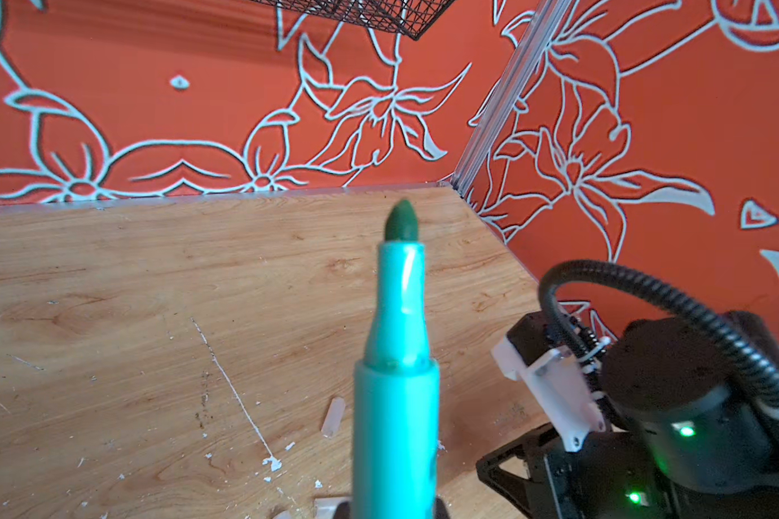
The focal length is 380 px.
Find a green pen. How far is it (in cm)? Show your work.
Position in the image: (396, 375)
Endpoints: (354, 426), (438, 429)
Size in pixels = sqrt((438 - 354)^2 + (429 - 426)^2) = 84 px
Real size: about 1.5 cm
Distance from the camera = focal length * real size / size in pixels = 380 * 1.5 / 84 = 6.8 cm
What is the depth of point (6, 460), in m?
0.289
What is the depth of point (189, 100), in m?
0.473
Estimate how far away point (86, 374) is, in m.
0.345
